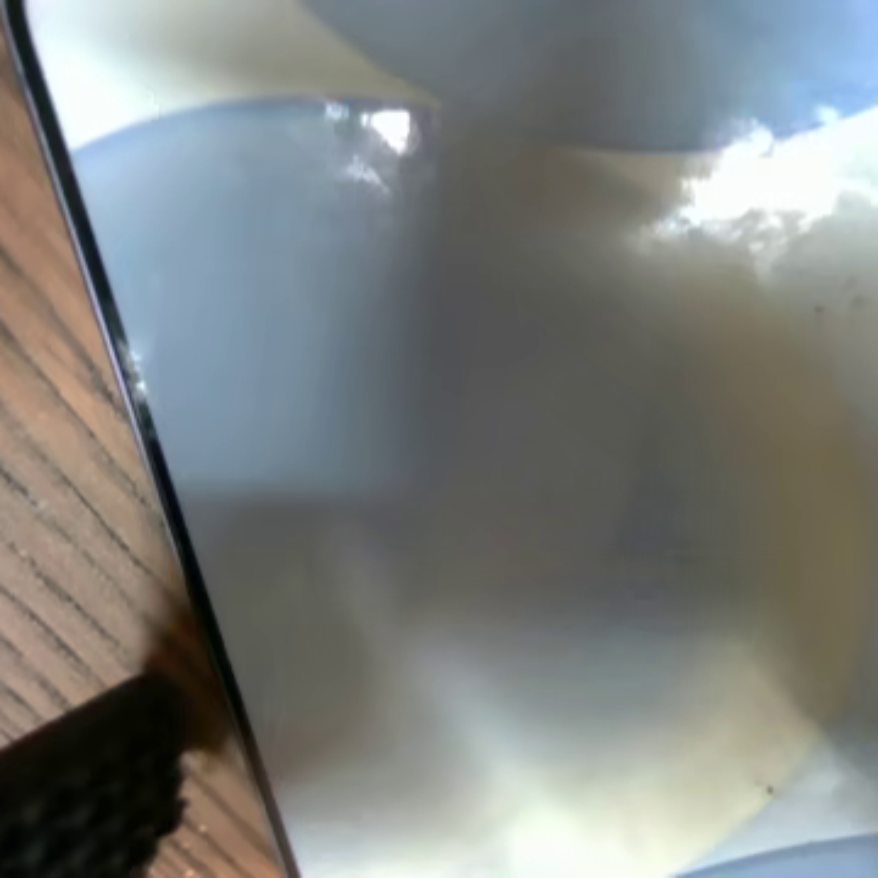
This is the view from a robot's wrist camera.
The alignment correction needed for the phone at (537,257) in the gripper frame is 0 centimetres right and 6 centimetres up.
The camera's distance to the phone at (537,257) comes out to 7 centimetres.
